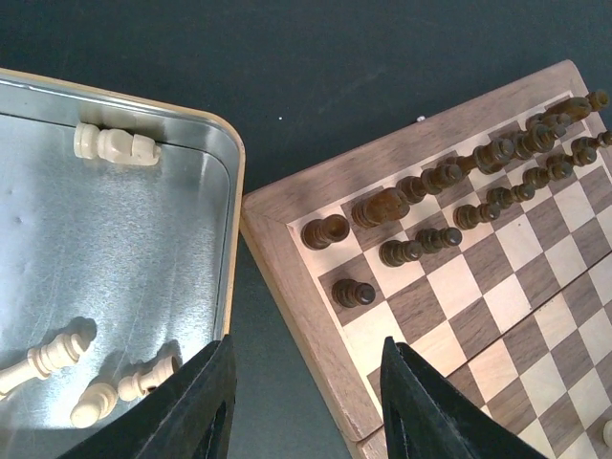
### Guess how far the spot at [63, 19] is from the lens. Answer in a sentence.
I'd estimate 201 millimeters.

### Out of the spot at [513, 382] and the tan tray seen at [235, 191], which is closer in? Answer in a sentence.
It's the tan tray seen at [235, 191].

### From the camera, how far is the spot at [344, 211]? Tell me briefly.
Approximately 211 millimeters.

